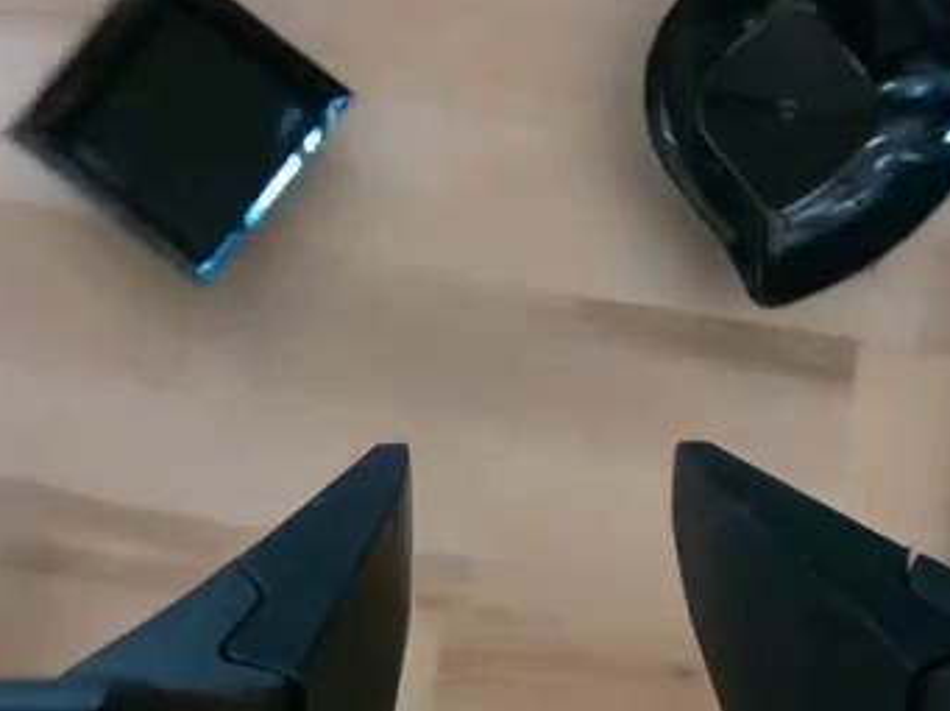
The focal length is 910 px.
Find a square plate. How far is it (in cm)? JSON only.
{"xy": [185, 112], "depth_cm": 23.1}
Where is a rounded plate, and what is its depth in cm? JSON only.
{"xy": [820, 79], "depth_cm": 23.1}
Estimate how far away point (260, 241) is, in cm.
24.2
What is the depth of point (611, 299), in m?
0.25
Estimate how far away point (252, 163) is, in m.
0.23
